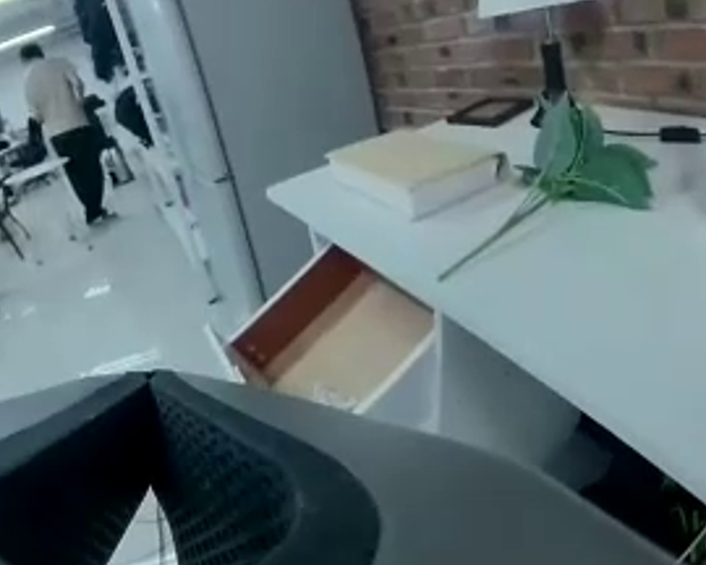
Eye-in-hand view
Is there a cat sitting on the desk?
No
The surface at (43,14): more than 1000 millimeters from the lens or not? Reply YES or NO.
YES.
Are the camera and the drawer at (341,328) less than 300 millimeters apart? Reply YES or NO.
NO.
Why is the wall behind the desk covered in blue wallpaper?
The wall behind the desk isn't covered in blue wallpaper; it is reddish-brown brick.
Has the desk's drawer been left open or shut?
Open
